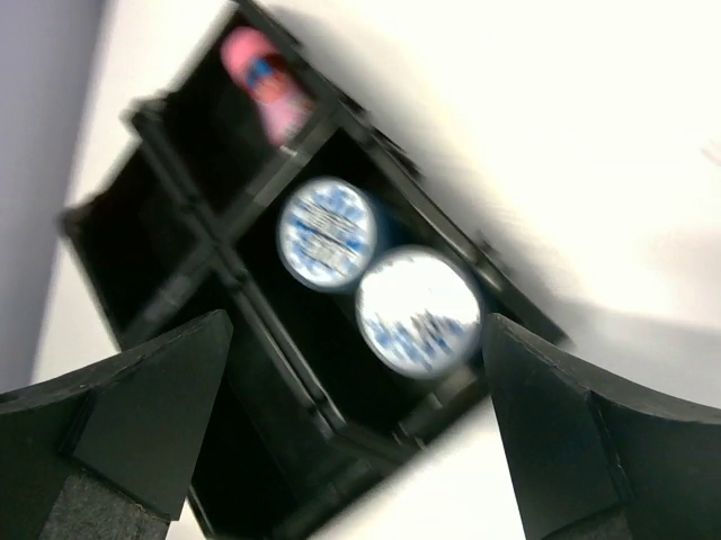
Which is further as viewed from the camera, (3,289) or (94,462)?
(3,289)

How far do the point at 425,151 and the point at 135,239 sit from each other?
27.9cm

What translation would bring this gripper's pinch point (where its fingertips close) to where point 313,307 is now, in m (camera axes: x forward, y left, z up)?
(0.142, 0.031, -0.008)

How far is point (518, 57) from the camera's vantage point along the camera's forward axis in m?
0.28

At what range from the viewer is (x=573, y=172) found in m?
0.26

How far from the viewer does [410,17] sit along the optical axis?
0.32m

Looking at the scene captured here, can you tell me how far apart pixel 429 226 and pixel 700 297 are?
0.493ft

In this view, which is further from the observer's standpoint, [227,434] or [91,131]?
[91,131]

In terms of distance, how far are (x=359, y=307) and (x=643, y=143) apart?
186mm

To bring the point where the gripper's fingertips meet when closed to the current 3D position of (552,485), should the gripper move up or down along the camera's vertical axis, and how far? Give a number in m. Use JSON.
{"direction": "down", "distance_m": 0.026}

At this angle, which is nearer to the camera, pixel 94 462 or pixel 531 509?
pixel 94 462

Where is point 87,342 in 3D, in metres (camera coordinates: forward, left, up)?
(0.458, 0.296, -0.079)

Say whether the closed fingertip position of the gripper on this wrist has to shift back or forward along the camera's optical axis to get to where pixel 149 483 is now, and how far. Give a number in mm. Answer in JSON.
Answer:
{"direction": "back", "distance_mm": 51}

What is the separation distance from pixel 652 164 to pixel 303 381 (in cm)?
23.0

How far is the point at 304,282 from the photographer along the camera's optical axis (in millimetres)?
256

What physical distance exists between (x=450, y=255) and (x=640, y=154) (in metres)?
0.13

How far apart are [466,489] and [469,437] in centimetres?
3.3

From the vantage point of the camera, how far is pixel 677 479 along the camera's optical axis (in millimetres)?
55

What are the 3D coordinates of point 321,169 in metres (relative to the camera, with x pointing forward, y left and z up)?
(0.269, 0.030, 0.059)

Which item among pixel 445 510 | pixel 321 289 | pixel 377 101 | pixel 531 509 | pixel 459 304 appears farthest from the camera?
pixel 377 101

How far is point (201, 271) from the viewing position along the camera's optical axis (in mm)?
286

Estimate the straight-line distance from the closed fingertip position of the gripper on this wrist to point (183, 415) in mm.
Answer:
59

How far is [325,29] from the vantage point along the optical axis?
0.35 m

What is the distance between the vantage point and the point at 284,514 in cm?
30.9

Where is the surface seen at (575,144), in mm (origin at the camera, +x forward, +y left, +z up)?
(264, -123, 74)

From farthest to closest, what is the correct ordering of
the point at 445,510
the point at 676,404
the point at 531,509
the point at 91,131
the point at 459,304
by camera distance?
the point at 91,131, the point at 445,510, the point at 459,304, the point at 531,509, the point at 676,404

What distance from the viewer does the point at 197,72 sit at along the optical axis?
359 mm
